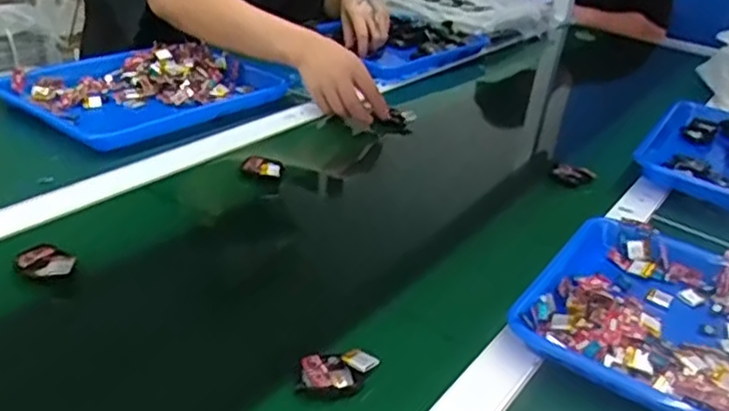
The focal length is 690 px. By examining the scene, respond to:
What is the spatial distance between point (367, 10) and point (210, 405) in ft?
2.56

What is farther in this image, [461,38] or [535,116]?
[535,116]

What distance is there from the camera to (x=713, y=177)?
82.0 cm

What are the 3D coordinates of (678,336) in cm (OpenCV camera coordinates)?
(26.3, 10.9, 57.6)

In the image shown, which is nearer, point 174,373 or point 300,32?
point 300,32

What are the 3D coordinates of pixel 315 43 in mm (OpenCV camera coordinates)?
(-63, -210, 898)

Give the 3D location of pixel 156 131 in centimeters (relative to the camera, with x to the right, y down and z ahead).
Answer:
(-25.4, -9.0, 85.0)

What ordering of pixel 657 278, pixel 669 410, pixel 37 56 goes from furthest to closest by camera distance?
pixel 37 56 → pixel 657 278 → pixel 669 410

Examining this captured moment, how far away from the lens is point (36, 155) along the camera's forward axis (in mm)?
778

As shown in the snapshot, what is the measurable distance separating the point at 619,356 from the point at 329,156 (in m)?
0.55

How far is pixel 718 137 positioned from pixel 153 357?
3.335ft

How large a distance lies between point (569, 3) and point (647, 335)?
1.26 m

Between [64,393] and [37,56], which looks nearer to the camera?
[64,393]

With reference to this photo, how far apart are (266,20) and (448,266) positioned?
41.4 cm

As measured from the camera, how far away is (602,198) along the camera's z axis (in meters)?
0.85

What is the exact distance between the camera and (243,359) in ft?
4.34

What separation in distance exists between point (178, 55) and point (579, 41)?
1.28 metres

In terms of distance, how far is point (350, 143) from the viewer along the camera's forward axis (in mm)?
955

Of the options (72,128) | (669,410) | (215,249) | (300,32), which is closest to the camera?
(669,410)

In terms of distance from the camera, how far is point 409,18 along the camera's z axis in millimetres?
1348

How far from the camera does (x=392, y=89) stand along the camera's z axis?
115.9cm

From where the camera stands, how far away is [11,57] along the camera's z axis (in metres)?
2.10

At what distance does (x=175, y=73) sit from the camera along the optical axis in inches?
38.21
